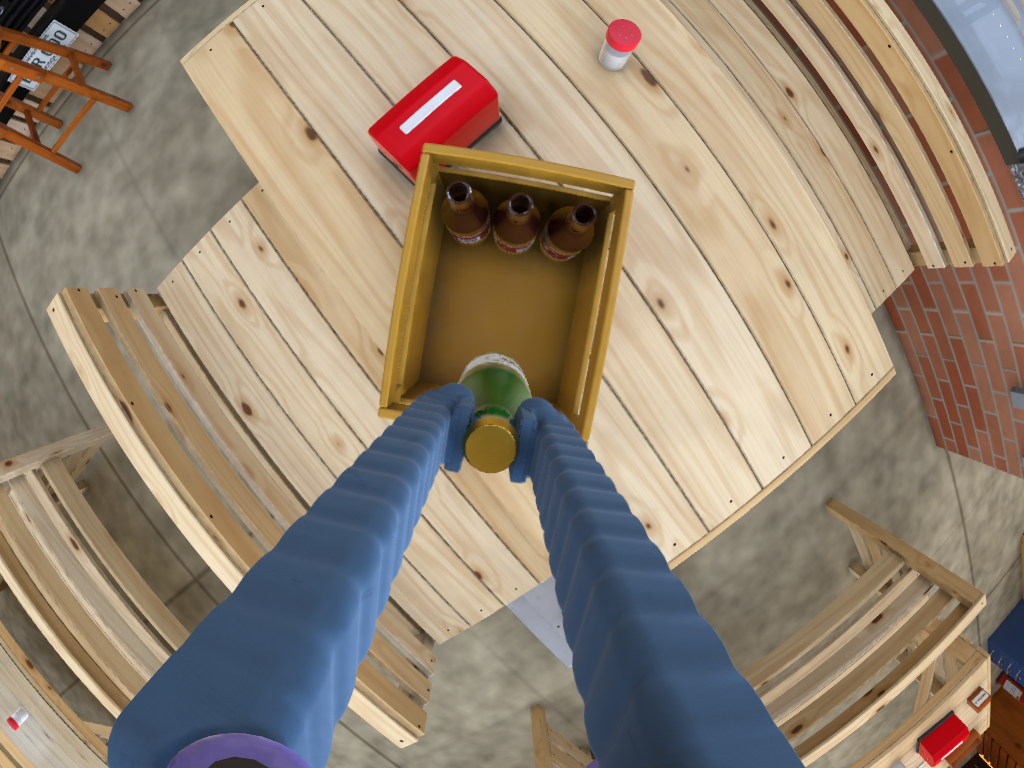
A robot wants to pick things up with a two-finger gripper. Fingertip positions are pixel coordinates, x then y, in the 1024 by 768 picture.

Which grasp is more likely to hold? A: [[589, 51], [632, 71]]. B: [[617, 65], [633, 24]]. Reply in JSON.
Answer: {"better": "B", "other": "slips"}

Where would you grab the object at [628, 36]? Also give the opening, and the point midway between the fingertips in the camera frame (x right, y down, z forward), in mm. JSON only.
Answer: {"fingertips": [[599, 33], [641, 52]], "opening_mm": 71, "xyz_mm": [166, -522, 626]}

